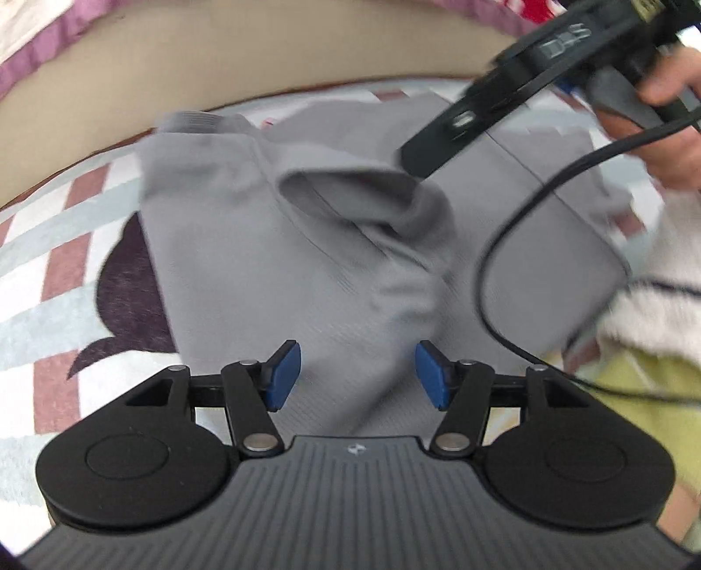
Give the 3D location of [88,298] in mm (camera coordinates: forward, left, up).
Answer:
(220, 241, -16)

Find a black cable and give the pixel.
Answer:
[495,246]

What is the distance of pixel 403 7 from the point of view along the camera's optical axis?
1.138 feet

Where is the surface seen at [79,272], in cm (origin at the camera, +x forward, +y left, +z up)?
(23.4, 27.1, 0.8)

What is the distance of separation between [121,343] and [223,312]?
0.311ft

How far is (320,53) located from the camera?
0.380 metres

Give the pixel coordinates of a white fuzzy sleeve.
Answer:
(657, 307)

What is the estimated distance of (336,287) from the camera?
0.718 feet

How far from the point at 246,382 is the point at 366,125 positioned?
1.119ft

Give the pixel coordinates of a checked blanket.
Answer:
(57, 281)

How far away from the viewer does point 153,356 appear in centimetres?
20.0

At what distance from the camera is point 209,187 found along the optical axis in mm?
270

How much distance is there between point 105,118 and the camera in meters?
0.307

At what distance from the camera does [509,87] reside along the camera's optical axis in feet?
0.401

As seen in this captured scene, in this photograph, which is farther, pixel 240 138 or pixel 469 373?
pixel 240 138

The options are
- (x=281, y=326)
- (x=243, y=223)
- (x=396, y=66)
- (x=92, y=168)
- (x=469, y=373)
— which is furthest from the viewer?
(x=396, y=66)

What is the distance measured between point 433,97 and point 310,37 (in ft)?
0.640

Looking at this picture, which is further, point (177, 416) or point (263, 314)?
point (263, 314)

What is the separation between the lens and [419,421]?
173mm

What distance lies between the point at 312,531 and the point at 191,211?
27.6 centimetres
